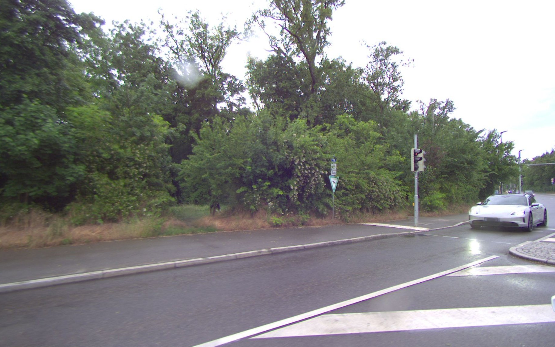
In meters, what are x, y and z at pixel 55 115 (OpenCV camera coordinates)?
(-7.86, -1.98, 10.59)

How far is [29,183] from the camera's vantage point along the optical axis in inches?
367

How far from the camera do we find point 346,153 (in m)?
16.0

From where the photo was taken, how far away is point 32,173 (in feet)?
30.2

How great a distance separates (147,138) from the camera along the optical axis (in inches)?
467

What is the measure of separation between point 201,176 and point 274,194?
10.7 ft

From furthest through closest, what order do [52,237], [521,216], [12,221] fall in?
[521,216]
[12,221]
[52,237]

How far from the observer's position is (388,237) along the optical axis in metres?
9.31

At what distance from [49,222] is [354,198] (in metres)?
11.9

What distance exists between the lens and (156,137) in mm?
12016

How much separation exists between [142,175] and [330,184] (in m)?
8.00

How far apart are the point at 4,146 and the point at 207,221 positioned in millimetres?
6401

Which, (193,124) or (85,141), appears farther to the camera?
(193,124)

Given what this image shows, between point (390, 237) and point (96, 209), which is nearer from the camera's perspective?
point (390, 237)

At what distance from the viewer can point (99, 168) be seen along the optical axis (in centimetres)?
1075

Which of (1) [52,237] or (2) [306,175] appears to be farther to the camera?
(2) [306,175]

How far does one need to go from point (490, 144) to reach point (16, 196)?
39.9 m

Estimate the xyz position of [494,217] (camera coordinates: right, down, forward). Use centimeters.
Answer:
(839, 164, 1154)

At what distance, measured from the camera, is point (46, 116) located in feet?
29.9

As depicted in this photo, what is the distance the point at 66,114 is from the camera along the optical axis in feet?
35.5

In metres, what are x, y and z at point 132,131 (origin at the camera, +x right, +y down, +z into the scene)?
(-5.36, -1.48, 11.06)

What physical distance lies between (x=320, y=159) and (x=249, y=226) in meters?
3.90

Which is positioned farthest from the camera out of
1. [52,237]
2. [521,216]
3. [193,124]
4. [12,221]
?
[193,124]
